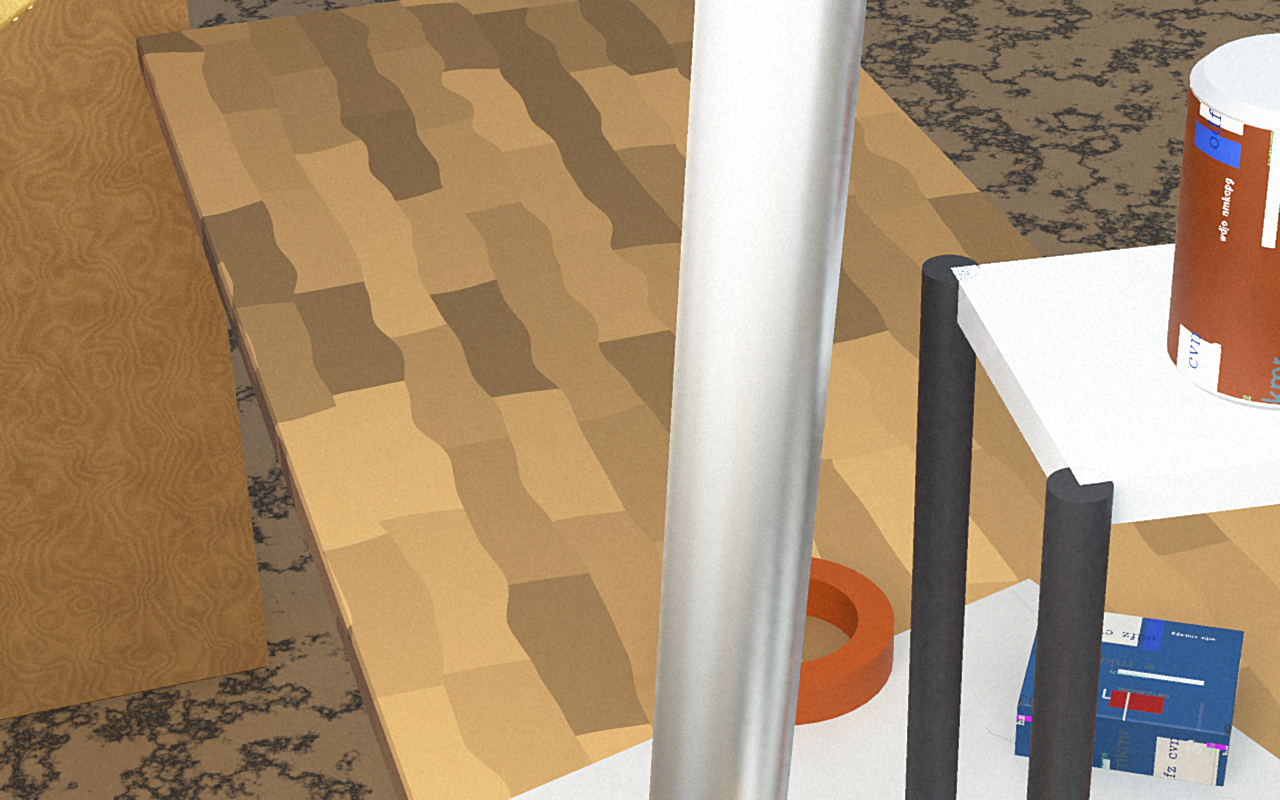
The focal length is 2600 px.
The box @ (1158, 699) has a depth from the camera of 122 cm.
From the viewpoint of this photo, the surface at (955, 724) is 108 cm away.
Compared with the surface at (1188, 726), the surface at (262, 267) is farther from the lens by 48 cm.
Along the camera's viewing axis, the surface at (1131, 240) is 313 cm out.
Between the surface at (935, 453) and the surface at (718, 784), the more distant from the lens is the surface at (935, 453).
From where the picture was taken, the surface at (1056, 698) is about 88 cm away.
